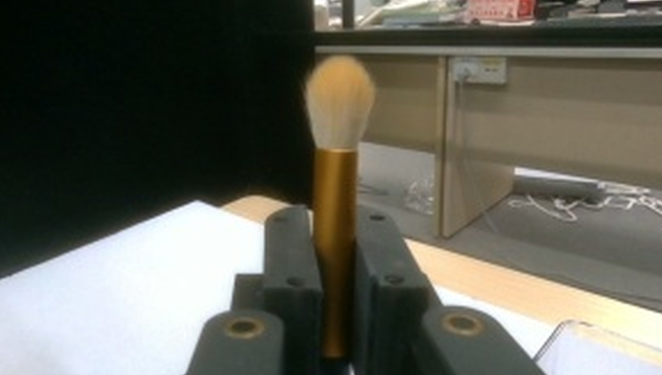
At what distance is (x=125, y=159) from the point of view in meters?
1.31

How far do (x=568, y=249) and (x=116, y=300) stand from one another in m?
1.64

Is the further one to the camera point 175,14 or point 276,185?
point 276,185

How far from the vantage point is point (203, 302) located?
431 millimetres

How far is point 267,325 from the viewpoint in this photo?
0.07 m

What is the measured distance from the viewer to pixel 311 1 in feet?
4.37

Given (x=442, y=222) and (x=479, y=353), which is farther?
(x=442, y=222)

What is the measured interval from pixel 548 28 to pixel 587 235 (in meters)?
0.95

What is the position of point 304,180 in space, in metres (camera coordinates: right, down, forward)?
(-0.084, -0.020, 1.531)

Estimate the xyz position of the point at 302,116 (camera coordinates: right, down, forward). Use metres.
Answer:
(-0.086, -0.203, 1.452)

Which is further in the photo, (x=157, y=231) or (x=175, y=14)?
(x=175, y=14)

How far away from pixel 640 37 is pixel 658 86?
1.179 feet

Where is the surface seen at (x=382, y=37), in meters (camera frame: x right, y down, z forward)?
(0.128, -0.382, 1.324)

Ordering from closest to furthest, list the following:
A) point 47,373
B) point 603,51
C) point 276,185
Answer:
point 47,373, point 603,51, point 276,185

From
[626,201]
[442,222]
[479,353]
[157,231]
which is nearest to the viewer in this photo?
[479,353]

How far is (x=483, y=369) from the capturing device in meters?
0.06

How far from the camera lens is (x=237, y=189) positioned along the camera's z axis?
1.63 m

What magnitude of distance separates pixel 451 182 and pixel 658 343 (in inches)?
54.98

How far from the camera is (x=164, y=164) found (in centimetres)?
140.9

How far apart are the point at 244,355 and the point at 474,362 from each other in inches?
1.13

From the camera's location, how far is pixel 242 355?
61 millimetres

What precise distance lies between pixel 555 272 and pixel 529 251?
0.444 ft

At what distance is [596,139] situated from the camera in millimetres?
1439
